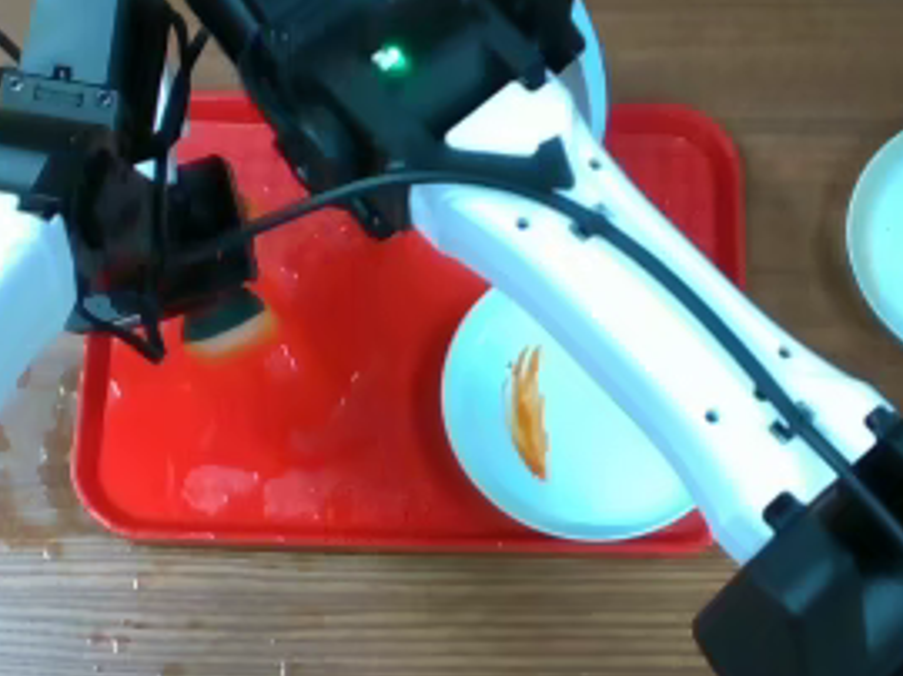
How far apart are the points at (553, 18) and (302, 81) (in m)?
0.152
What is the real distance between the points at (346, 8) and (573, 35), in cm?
11.6
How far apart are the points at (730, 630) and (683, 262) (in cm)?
13.1
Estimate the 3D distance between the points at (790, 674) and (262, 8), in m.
0.316
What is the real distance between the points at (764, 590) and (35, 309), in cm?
27.6
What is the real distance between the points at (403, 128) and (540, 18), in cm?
16.3
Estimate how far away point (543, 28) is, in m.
0.662
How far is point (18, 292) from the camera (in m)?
0.540
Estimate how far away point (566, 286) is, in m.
0.516
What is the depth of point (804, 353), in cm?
50.6
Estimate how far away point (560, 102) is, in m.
0.532
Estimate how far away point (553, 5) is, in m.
0.656
